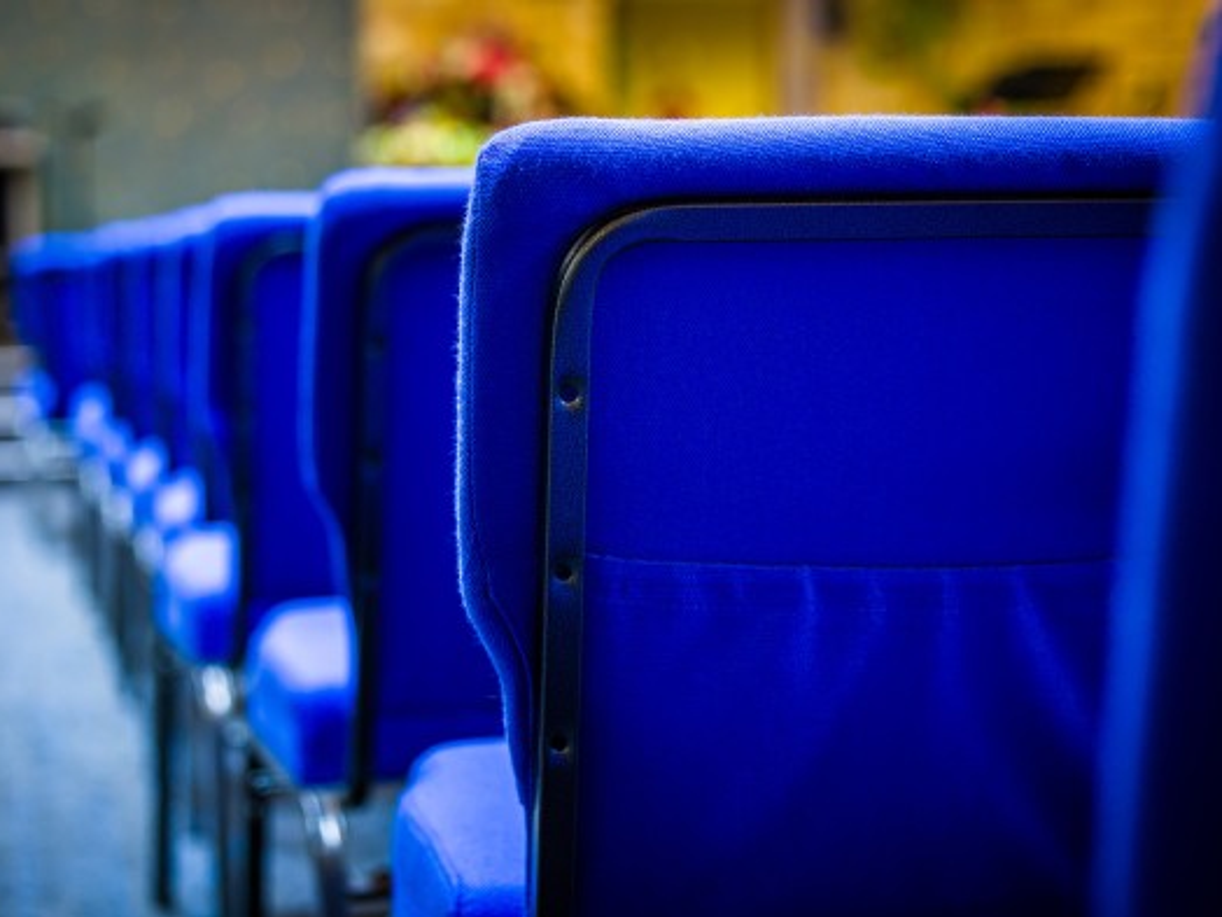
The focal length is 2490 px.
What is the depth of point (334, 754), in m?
2.08
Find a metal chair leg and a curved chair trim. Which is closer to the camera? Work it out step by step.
Metal chair leg: pixel (164, 780), depth ~ 285.3 cm
Curved chair trim: pixel (371, 498), depth ~ 195.1 cm
Comparison: 195.1 < 285.3
Answer: curved chair trim
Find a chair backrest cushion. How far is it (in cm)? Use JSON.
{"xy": [808, 498], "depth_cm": 151.5}
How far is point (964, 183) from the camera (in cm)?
146.3
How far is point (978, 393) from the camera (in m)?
1.51
